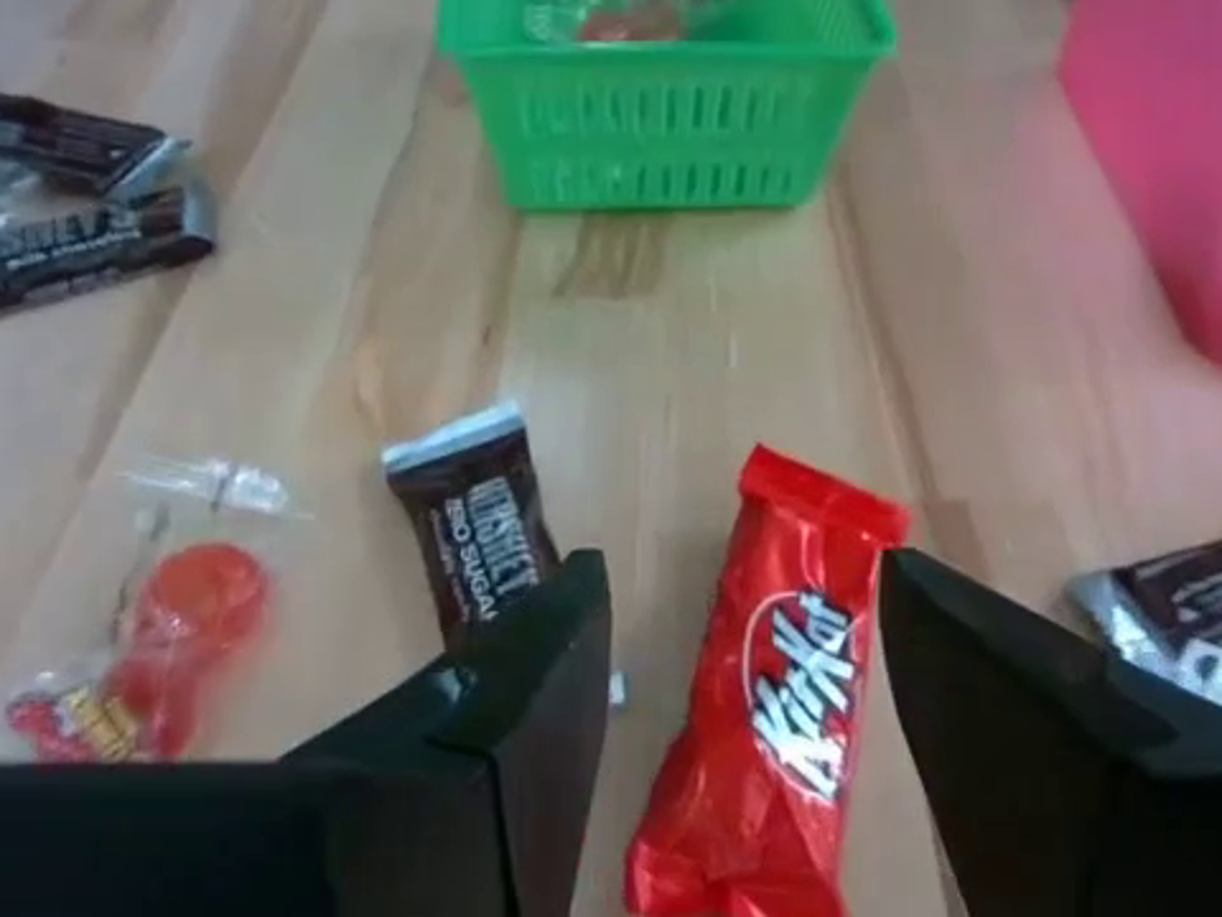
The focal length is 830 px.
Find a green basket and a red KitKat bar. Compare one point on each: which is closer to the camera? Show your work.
Green basket: at (670, 105), depth ≈ 21.0 cm
Red KitKat bar: at (775, 686), depth ≈ 14.4 cm
Depths: 14.4 < 21.0
Closer to the camera: red KitKat bar
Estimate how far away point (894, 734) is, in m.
0.156
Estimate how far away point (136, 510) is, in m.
0.177
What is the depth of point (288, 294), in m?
0.219
